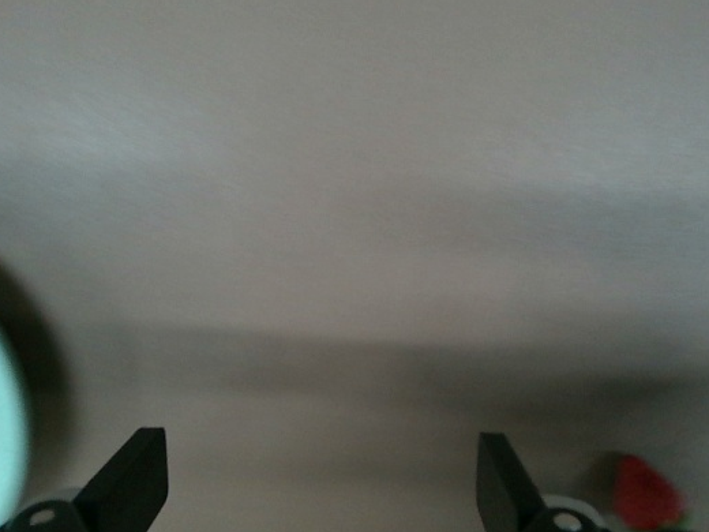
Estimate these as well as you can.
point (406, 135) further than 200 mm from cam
yes
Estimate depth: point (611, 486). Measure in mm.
Roughly 274 mm.
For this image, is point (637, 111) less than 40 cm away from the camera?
yes
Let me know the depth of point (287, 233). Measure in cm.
Somewhere near 25.4 cm.
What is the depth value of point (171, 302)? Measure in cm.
Around 25.9 cm.
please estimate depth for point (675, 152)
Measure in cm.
Point (675, 152) sits about 24.8 cm away.
